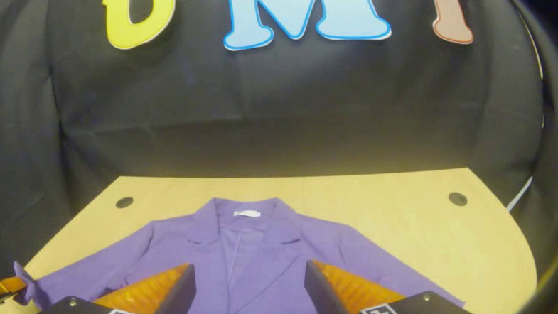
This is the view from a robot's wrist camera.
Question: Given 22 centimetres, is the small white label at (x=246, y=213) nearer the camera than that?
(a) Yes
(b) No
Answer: b

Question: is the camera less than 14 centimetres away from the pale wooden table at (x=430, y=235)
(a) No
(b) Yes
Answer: a

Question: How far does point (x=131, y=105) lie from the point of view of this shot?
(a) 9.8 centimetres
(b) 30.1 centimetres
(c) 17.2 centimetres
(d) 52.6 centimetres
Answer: d

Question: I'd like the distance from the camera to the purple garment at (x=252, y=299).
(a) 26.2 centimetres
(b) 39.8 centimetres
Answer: a

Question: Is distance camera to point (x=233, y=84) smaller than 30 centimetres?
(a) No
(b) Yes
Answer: a

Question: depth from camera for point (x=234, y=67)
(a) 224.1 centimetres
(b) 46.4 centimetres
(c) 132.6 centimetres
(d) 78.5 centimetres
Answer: b

